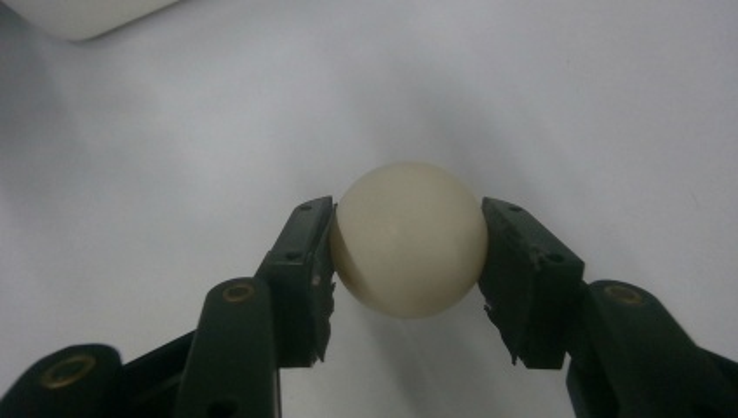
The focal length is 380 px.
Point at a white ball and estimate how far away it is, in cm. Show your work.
Location: (408, 230)
Endpoints: (331, 240), (486, 240)
Span in pixels = 486 − 331 = 155 px
True span ≈ 3.3 cm
Distance = focal length × true span ÷ span in pixels = 380 × 3.3 ÷ 155 = 8.1 cm
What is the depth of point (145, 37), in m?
0.18
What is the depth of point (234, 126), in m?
0.18
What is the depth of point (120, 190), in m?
0.17
